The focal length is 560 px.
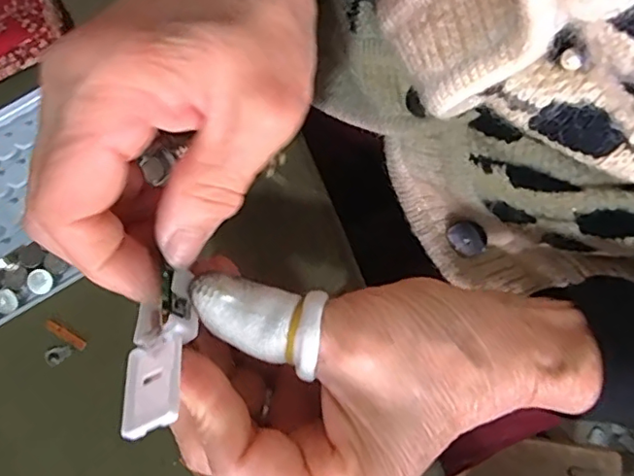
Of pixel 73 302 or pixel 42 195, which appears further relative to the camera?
pixel 73 302

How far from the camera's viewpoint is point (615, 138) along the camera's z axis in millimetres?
209

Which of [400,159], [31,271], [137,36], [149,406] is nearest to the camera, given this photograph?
[137,36]

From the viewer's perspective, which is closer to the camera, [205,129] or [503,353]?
[205,129]

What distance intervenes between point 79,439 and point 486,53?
0.765ft

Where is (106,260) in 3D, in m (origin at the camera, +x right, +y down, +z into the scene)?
(-0.061, 0.007, 0.159)

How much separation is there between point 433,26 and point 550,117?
54 mm

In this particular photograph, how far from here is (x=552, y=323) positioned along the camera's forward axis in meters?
0.210

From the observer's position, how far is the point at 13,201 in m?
0.264

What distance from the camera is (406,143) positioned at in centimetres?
29.2

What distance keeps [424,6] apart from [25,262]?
0.201m

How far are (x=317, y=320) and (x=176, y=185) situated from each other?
0.060 meters

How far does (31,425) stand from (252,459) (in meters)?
0.146

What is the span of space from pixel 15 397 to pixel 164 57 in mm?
195

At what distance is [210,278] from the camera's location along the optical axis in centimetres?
18.4

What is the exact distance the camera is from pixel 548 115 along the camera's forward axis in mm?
211

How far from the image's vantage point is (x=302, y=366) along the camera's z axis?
17.5 cm

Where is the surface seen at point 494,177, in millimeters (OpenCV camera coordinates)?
(84, -29, 274)

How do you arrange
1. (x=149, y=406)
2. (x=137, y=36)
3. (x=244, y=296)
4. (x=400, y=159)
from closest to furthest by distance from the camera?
1. (x=137, y=36)
2. (x=149, y=406)
3. (x=244, y=296)
4. (x=400, y=159)

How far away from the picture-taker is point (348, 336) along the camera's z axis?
0.563 feet

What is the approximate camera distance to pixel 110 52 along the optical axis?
0.136 m

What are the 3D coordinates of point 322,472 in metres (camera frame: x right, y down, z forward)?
(0.002, 0.068, 0.164)

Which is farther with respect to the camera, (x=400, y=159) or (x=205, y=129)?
(x=400, y=159)
